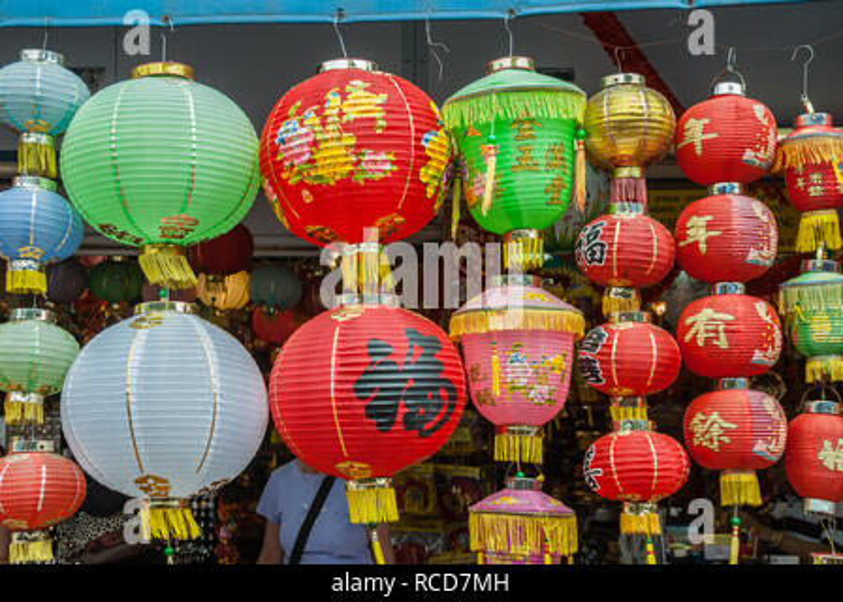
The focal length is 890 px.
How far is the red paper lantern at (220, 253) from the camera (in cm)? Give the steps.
Opposite edges: (191, 267), (253, 238)
Physical span ≈ 30.7 cm
Span in the image = √((253 - 191)² + (267 - 238)²) = 68 px
Depth = focal length · physical span / span in the image = 890 · 30.7 / 68 = 401.8 cm
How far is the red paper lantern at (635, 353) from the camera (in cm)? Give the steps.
Opposite edges: (576, 358), (681, 357)
Physical span ≈ 32.2 cm
Span in the image = √((681 - 576)² + (358 - 357)²) = 105 px
Depth = focal length · physical span / span in the image = 890 · 32.2 / 105 = 272.9 cm
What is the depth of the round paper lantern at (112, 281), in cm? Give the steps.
Opposite edges: (88, 282), (143, 282)
Physical span ≈ 27.4 cm
Span in the image = 143 - 88 = 55 px
Depth = focal length · physical span / span in the image = 890 · 27.4 / 55 = 443.4 cm
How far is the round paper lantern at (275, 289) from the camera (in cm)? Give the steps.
Opposite edges: (248, 285), (302, 285)
Physical span ≈ 27.9 cm
Span in the image = 302 - 248 = 54 px
Depth = focal length · physical span / span in the image = 890 · 27.9 / 54 = 459.8 cm
